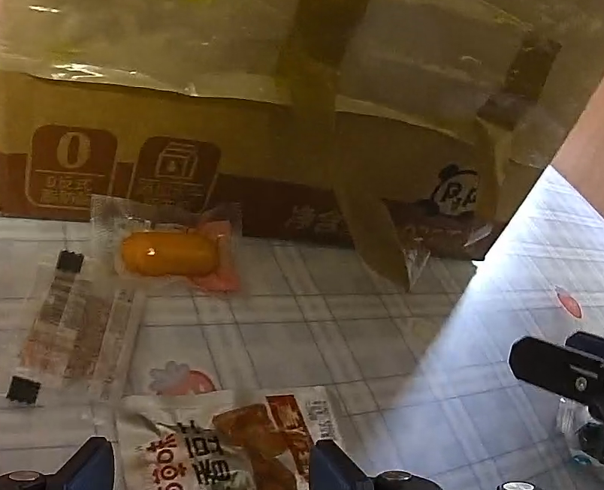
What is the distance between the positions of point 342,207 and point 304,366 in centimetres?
8.4

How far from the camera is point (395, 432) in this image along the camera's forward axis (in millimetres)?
225

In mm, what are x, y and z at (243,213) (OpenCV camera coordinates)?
(-27, -15, 261)

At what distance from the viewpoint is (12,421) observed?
16.1 cm

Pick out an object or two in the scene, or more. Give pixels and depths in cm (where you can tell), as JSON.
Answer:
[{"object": "flat clear-wrapped packet", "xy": [76, 327]}, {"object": "taped cardboard box", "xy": [294, 34], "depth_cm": 20.4}, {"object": "orange sealed snack", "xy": [170, 254], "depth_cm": 23.5}, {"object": "silver snack pouch", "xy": [222, 471], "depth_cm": 17.3}, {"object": "small clear wrapper", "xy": [587, 449]}]

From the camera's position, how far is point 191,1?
18.3cm

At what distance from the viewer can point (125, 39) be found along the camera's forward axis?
0.186 m

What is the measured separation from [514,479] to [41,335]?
214 mm

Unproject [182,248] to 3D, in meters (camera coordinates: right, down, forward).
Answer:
(-0.051, 0.001, 0.239)

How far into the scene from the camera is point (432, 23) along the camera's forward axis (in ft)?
0.714

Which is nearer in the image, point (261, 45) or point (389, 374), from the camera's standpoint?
point (261, 45)

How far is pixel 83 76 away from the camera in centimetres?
18.7

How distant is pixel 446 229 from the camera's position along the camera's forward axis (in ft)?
1.029

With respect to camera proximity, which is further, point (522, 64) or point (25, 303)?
point (522, 64)

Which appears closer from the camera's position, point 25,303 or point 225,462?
point 225,462

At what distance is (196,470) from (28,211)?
0.443ft

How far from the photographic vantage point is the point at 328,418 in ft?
0.690

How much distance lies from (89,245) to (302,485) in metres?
0.135
